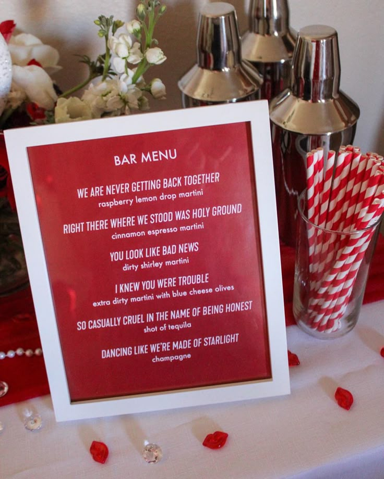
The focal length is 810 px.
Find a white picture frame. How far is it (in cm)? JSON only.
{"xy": [41, 267], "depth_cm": 75.5}
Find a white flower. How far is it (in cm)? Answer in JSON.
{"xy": [33, 51], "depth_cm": 87.4}
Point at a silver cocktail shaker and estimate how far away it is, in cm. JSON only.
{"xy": [308, 118], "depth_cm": 83.2}
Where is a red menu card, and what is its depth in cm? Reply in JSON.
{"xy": [154, 259], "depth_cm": 76.0}
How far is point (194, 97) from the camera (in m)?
0.861
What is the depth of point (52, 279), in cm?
75.9
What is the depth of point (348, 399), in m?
0.781
